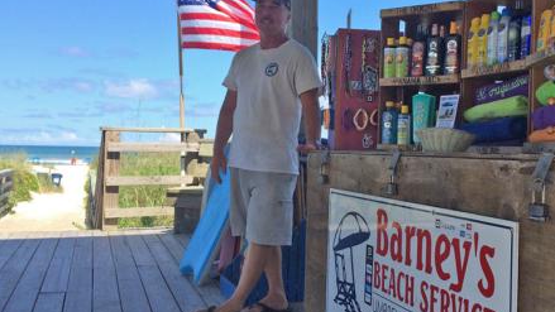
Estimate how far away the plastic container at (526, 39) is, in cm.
220.3
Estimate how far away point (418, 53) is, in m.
2.67
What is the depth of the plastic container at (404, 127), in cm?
267.8
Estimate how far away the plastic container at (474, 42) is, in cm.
247.5
